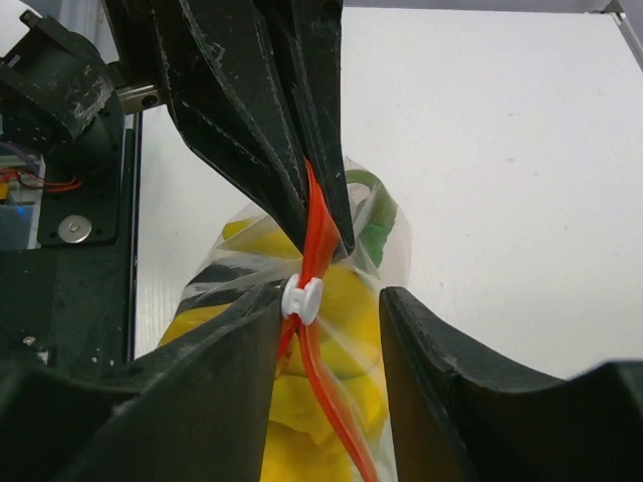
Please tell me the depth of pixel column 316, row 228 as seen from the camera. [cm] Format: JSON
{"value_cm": 14.2}
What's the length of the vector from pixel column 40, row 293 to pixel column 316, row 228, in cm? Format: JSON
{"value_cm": 36.7}
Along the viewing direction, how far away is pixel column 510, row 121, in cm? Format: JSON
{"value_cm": 55.3}
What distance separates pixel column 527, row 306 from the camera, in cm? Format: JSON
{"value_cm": 45.1}
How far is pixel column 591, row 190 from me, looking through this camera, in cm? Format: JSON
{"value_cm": 52.3}
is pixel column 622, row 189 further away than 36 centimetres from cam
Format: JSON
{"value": true}
